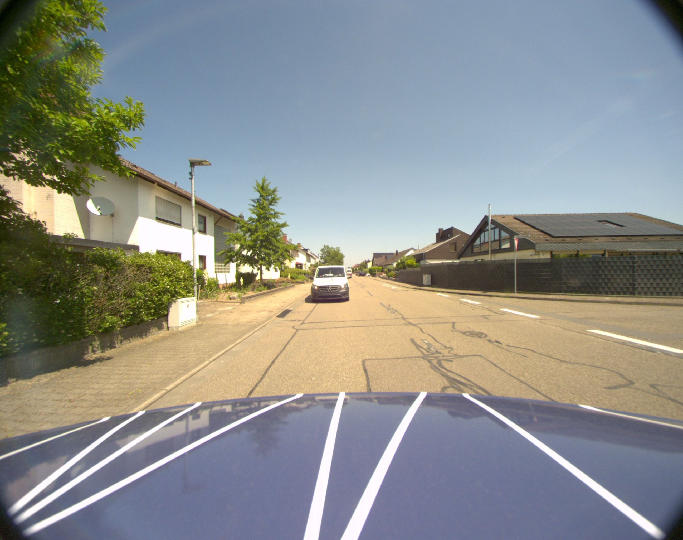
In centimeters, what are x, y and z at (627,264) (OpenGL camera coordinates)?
(1303, 38, -1100)

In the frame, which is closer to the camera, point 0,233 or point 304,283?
point 0,233

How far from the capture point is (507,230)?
20.4 m

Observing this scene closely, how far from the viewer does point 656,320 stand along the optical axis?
23.0ft

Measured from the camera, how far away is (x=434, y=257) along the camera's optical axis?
35746 millimetres

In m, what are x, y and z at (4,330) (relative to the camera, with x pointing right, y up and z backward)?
(-4.86, -0.83, -3.44)

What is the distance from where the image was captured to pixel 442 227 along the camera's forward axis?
40800mm

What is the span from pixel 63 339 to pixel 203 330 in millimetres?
3291

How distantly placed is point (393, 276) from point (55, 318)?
40.0 meters

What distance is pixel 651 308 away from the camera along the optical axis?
9.18 metres

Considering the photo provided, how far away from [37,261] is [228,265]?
18399 millimetres

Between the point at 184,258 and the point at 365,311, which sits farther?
the point at 184,258

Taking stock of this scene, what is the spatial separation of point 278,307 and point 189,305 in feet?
15.2

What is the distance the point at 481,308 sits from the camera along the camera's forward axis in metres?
9.56

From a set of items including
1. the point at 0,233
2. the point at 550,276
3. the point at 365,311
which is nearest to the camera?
the point at 0,233

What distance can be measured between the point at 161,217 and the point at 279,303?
7.77 m

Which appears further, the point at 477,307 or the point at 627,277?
the point at 627,277

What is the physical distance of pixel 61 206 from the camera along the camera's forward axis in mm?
10044

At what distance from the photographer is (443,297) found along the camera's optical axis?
13.6 metres

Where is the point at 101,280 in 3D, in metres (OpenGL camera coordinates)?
(-4.56, -0.15, -4.53)

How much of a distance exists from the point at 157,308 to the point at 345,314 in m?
5.72

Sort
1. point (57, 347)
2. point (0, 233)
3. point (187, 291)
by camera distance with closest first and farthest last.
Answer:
point (57, 347)
point (0, 233)
point (187, 291)

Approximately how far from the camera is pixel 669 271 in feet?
34.3
